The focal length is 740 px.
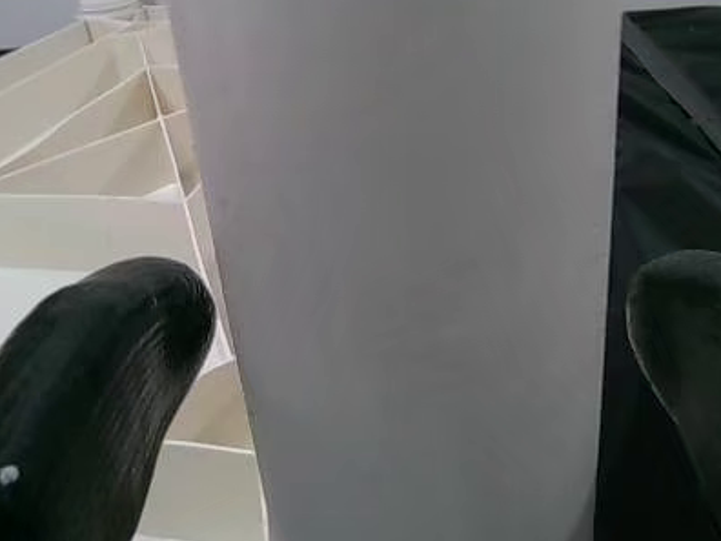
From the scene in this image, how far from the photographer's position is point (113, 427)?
2.87 inches

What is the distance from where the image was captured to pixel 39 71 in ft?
1.49

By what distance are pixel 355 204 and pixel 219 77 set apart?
0.058 ft

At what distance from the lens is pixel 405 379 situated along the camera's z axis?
0.07 meters

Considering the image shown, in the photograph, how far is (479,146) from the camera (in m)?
0.06

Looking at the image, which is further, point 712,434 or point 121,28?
point 121,28

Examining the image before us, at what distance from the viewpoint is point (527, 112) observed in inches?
2.43

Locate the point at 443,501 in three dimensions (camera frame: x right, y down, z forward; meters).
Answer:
(0.008, 0.023, 0.077)

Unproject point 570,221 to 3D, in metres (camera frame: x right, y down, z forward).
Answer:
(0.020, -0.005, 0.071)

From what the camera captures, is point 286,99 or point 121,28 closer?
point 286,99

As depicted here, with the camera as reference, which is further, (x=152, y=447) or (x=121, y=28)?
(x=121, y=28)

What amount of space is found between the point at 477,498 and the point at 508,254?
0.088ft

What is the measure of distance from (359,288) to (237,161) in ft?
0.06

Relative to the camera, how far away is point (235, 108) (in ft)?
0.22

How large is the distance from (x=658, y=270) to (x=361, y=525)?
0.159 feet

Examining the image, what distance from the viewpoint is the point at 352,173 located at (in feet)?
0.20

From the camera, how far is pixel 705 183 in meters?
0.33
